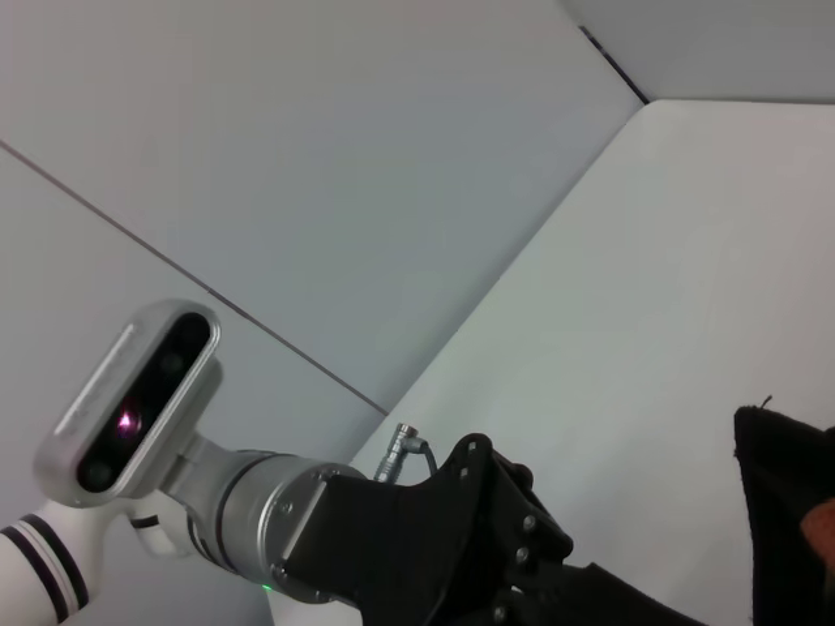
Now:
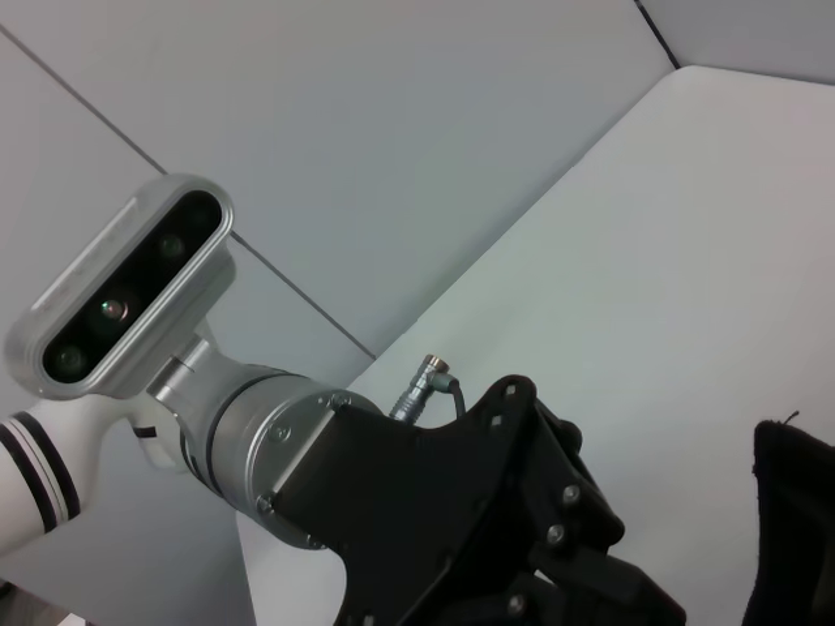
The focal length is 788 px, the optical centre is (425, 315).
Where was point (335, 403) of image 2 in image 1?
[326, 475]
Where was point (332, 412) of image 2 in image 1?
[324, 484]
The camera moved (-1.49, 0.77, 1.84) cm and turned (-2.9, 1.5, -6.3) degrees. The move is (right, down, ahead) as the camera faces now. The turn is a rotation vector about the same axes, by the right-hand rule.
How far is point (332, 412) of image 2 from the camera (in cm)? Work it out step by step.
In image 1: (324, 484)
Lens distortion: small
Corrected for the turn = (324, 484) rotated by (2.9, -1.5, 6.3) degrees = (288, 430)
Shift in x = 288 - 332 = -44 px
Pixels from centre = 288 - 425 = -137 px
Depth = (focal length · move right - pixels from centre · move ahead) / shift = (788 · (-1.49) - (-137) · 1.84) / (-44) = (-1174.12 - (-252.08)) / (-44) = -922.04 / (-44) = 21.0 cm
